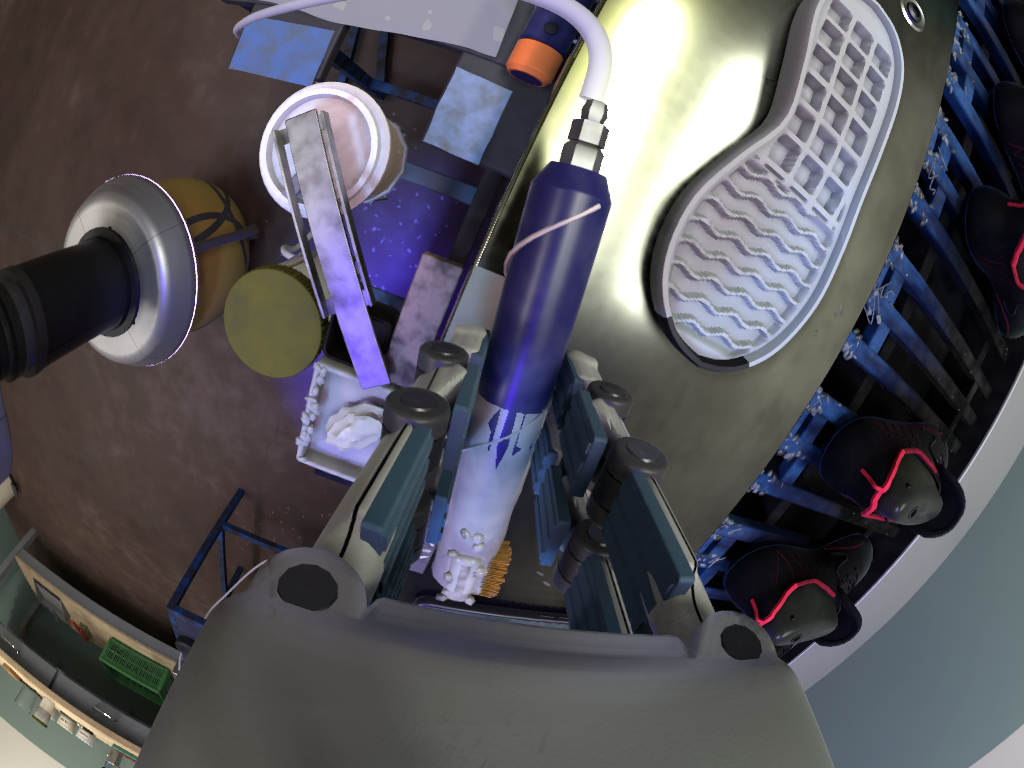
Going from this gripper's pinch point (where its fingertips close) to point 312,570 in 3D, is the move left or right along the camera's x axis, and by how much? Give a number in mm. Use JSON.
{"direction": "left", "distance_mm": 25}

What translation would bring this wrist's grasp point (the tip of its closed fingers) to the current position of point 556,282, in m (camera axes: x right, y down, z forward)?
(0.014, -0.044, -0.018)

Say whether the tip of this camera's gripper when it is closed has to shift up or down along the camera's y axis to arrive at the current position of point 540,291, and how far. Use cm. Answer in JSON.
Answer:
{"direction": "up", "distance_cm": 4.1}

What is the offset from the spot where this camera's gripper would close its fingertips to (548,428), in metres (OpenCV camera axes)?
(0.014, 0.004, 0.012)

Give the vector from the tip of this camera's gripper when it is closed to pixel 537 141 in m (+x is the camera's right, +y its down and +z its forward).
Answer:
(0.012, -0.120, 0.023)

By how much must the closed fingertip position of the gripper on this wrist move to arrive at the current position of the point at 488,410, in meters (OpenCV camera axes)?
(-0.008, -0.004, 0.002)

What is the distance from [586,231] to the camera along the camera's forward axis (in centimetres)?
12.5

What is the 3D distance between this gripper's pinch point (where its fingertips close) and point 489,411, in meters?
0.008

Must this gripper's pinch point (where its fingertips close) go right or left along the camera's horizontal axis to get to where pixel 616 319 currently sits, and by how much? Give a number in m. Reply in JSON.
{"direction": "right", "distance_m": 0.052}

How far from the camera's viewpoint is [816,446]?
289 mm

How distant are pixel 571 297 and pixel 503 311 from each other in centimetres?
2.3

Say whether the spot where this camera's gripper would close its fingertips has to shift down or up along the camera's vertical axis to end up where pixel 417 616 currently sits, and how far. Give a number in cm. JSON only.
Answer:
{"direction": "down", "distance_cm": 1.7}

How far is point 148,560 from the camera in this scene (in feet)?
4.45

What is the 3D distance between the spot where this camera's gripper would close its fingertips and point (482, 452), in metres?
0.02

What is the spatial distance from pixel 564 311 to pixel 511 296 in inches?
0.69

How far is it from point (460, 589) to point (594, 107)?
0.20 metres

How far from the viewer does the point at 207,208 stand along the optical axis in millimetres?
632

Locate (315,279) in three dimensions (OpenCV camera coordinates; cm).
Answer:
(-12.3, -6.5, 24.7)

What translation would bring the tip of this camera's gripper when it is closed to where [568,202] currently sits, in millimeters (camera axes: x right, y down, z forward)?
(17, -66, -29)

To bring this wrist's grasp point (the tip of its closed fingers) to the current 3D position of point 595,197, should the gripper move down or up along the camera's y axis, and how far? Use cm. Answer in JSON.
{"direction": "up", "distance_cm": 6.8}
